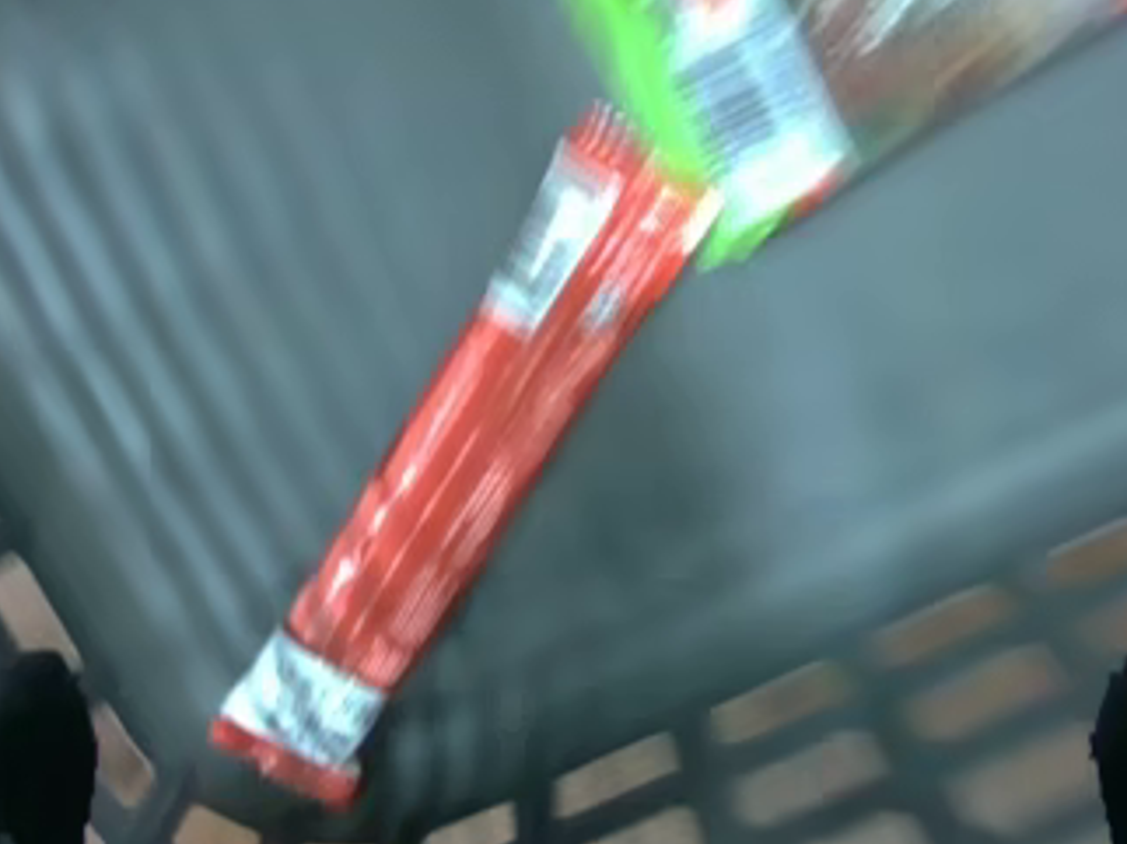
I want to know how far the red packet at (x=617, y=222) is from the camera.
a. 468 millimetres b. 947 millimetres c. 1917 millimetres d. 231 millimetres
d.
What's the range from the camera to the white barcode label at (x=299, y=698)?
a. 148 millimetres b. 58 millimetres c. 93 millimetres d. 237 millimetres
d.
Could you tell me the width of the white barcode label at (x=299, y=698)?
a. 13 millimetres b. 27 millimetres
b.
